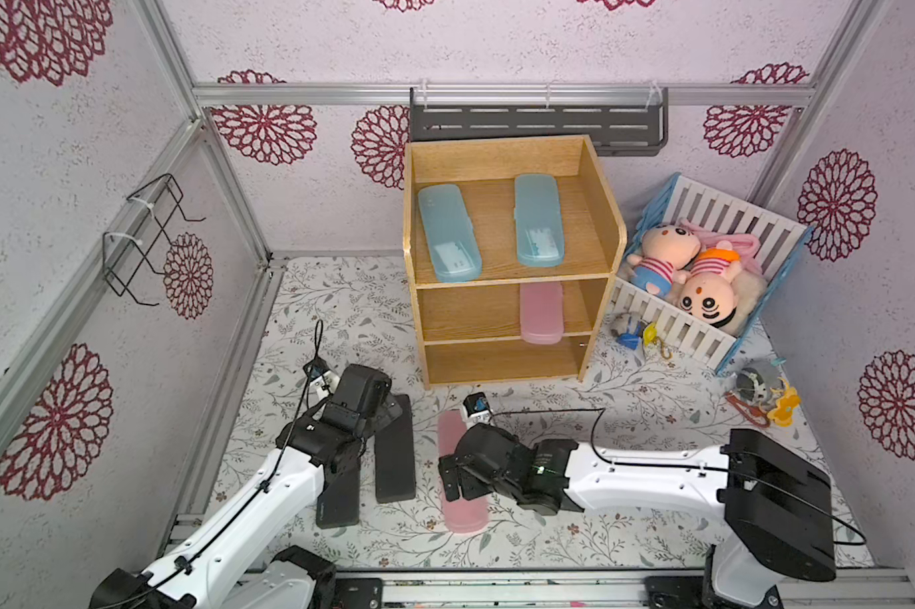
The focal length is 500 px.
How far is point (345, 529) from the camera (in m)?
0.830
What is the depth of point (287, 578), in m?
0.617
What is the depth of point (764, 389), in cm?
93.6
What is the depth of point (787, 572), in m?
0.479
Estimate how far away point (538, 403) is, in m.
0.979
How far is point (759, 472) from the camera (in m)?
0.515
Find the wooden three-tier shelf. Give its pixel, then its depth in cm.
(470, 334), 87.7 cm
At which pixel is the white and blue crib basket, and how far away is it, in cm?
(700, 260), 104.6 cm
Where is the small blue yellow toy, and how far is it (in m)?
(645, 333), 1.040 m
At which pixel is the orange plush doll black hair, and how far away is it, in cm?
(715, 290), 98.5 cm
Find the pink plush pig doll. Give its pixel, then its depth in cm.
(667, 249), 105.0 cm
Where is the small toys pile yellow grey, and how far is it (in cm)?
(759, 403), 96.4 cm
